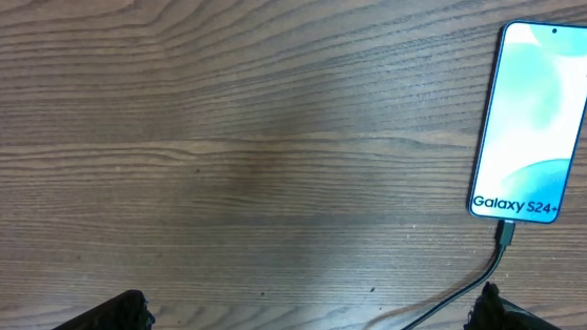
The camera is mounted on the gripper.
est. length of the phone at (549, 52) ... 157 millimetres
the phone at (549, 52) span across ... 76 millimetres
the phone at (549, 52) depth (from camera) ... 263 millimetres
